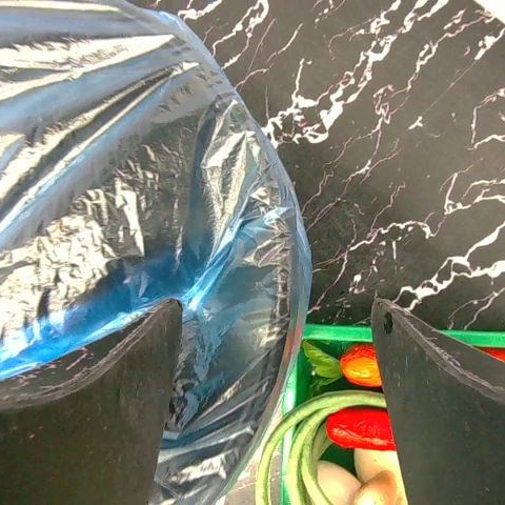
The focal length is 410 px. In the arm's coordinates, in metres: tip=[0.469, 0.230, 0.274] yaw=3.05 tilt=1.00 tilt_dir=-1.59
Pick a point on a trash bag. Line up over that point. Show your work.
Trash bag: at (116, 184)
Spot straight below the gripper: (278, 310)
Error right in the image ≈ -0.055 m
Error up in the image ≈ 0.044 m
Image right, in the arm's axes = (cos(yaw), sin(yaw)) = (cos(3.05), sin(3.05)) = (-0.996, 0.091)
Image up, in the arm's axes = (-sin(yaw), cos(yaw)) = (-0.091, -0.996)
Move = error right · image right + error up · image up = -0.055 · (-0.996, 0.091) + 0.044 · (-0.091, -0.996) = (0.051, -0.049) m
New position = tip + move = (0.469, 0.230) + (0.051, -0.049) = (0.520, 0.181) m
Distance to move = √(0.051² + (-0.049)²) = 0.071 m
Lined up already (within 0.02 m)? 0.071 ≥ 0.02, so no
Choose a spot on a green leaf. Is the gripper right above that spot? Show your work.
Green leaf: at (326, 365)
Spot straight below the gripper: (278, 310)
Error right in the image ≈ 0.014 m
Error up in the image ≈ -0.049 m
Image right, in the arm's axes = (cos(yaw), sin(yaw)) = (cos(3.05), sin(3.05)) = (-0.996, 0.091)
Image up, in the arm's axes = (-sin(yaw), cos(yaw)) = (-0.091, -0.996)
Move = error right · image right + error up · image up = 0.014 · (-0.996, 0.091) + (-0.049) · (-0.091, -0.996) = (-0.009, 0.050) m
New position = tip + move = (0.469, 0.230) + (-0.009, 0.050) = (0.460, 0.280) m
Distance to move = √((-0.009)² + 0.050²) = 0.051 m
Lined up (within 0.02 m)? 0.051 ≥ 0.02, so no
